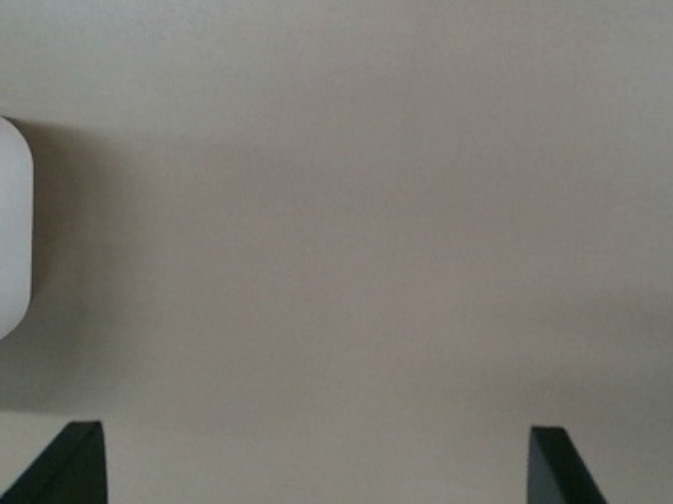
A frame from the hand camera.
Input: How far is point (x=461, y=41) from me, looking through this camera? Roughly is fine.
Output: about 0.56 meters
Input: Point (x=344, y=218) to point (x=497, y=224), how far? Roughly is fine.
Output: about 0.13 meters
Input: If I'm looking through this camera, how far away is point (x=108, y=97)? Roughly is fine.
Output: about 0.60 meters
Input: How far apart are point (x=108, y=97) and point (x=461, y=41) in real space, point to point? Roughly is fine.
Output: about 0.29 meters
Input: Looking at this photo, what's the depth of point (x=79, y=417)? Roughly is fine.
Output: about 0.66 meters
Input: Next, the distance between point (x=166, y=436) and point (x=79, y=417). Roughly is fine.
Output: about 0.08 meters
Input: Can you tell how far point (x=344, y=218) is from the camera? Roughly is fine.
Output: about 0.60 meters
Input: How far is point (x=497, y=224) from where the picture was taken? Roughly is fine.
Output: about 0.59 meters
